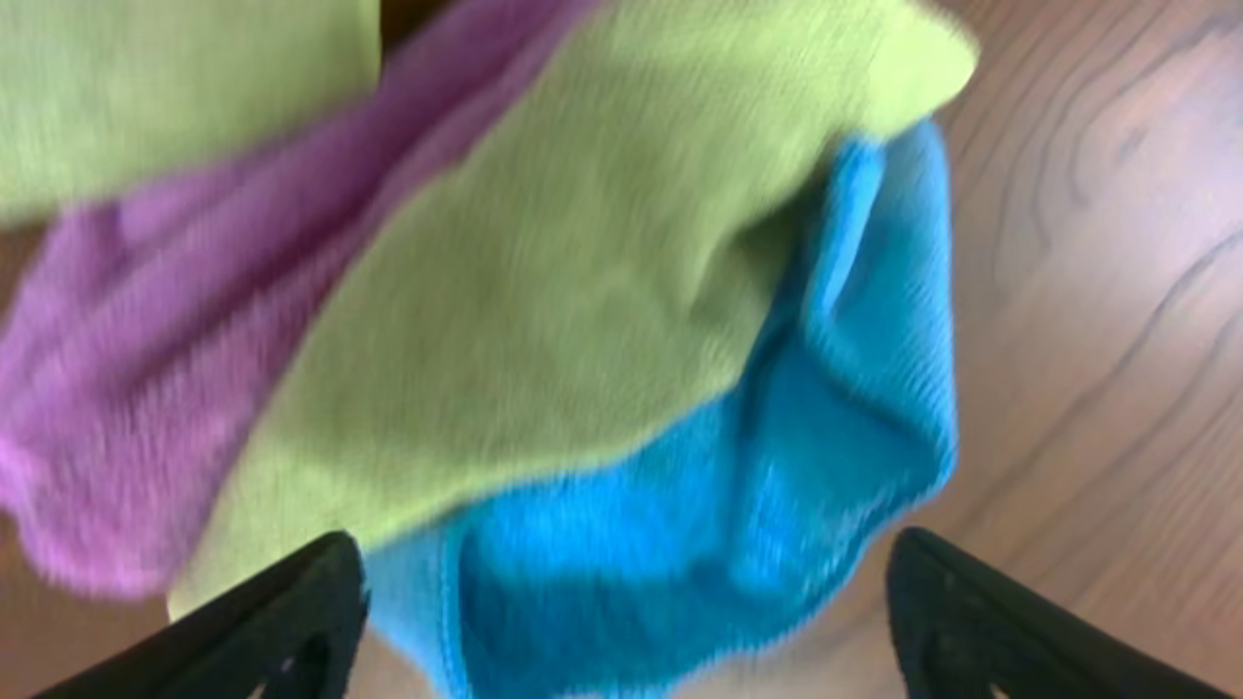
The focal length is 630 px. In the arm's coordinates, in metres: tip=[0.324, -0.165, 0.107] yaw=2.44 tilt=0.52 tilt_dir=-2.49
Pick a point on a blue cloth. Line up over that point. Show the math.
Blue cloth: pixel (628, 571)
Spot straight below the gripper: (587, 510)
Gap right in the picture ≈ 0.011 m
Gap up in the picture ≈ -0.017 m
Picture right, in the arm's axes = (cos(yaw), sin(yaw)) = (cos(2.44), sin(2.44)) = (-0.764, 0.645)
Picture up, in the arm's axes = (-sin(yaw), cos(yaw)) = (-0.645, -0.764)
Move = gap right × picture right + gap up × picture up = 0.011 × (-0.764, 0.645) + (-0.017) × (-0.645, -0.764) = (0.003, 0.020) m
Goal = tip + move = (0.324, -0.165) + (0.003, 0.020) = (0.327, -0.145) m
Distance to move = √(0.003² + 0.020²) = 0.02022 m
Already lined up (within 0.02 m)? 0.02022 ≥ 0.02, so no
